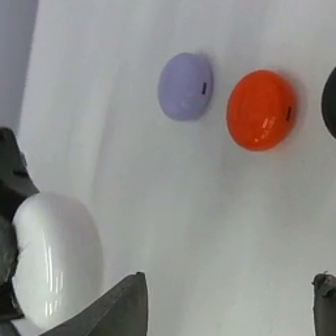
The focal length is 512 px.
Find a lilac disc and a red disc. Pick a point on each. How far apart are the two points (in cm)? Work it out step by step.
Lilac disc: at (186, 85), depth ≈ 35.7 cm
Red disc: at (262, 107), depth ≈ 29.9 cm
Gap across the image ≈ 5.8 cm
Depth gap = 35.7 - 29.9 = 5.8 cm
Distance = √(gap across the image² + depth gap²) = √(5.8² + 5.8²) = 8.2 cm
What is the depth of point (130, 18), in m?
0.456
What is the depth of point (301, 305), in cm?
29.5
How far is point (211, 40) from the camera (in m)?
0.367
